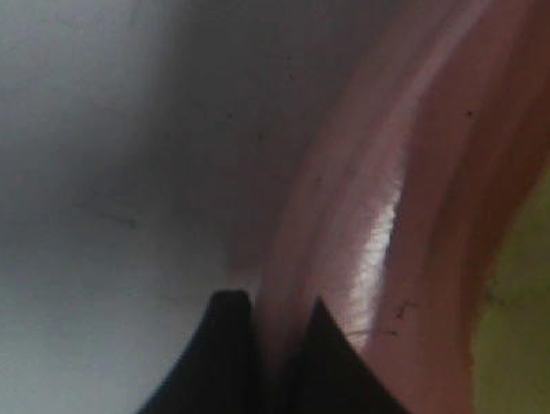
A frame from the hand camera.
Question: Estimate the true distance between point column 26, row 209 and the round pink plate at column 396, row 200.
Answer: That's roughly 67 mm.

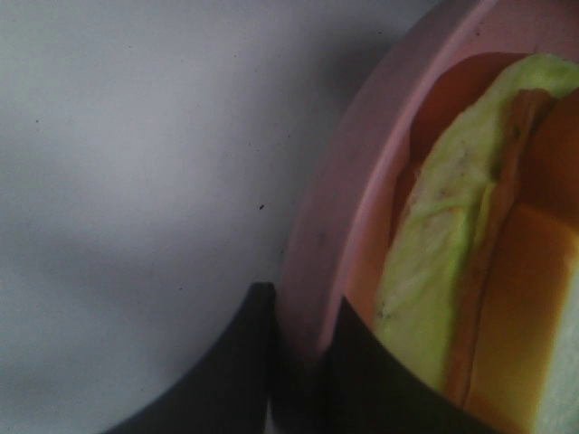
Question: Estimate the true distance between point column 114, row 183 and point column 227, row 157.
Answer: That's roughly 47 mm.

